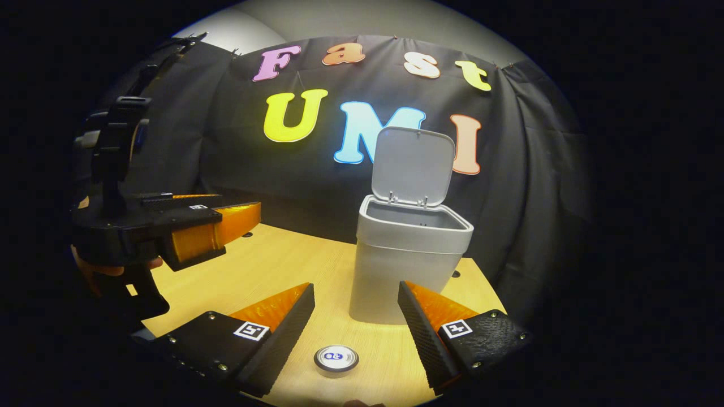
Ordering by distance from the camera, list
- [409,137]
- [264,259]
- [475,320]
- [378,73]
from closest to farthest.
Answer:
[475,320]
[409,137]
[264,259]
[378,73]

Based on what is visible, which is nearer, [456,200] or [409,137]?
[409,137]

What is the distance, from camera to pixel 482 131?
0.605 metres

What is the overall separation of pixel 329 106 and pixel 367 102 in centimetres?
15.9

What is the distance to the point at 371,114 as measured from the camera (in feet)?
2.061

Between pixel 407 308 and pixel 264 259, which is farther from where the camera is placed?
pixel 264 259

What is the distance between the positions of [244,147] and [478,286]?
3.821 feet

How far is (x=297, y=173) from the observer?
70.0 cm

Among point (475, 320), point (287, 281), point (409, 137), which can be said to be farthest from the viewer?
point (287, 281)

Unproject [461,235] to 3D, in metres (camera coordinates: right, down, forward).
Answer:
(0.158, 0.048, 0.236)

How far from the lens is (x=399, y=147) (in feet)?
1.246

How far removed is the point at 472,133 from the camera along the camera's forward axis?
2.011ft

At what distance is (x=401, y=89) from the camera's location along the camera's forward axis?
1.962ft

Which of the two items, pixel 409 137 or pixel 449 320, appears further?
pixel 409 137

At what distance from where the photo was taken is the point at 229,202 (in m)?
0.741

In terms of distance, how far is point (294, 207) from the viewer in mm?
736

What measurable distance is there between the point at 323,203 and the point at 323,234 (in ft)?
0.506

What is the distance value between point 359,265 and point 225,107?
1085 mm

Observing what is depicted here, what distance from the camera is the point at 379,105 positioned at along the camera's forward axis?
2.044 ft

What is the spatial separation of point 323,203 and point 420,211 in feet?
1.377

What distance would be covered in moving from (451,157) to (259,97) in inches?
34.95

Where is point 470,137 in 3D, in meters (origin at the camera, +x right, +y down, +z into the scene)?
(0.498, -0.354, 0.618)

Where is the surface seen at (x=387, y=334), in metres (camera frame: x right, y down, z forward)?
(0.063, 0.305, 0.286)
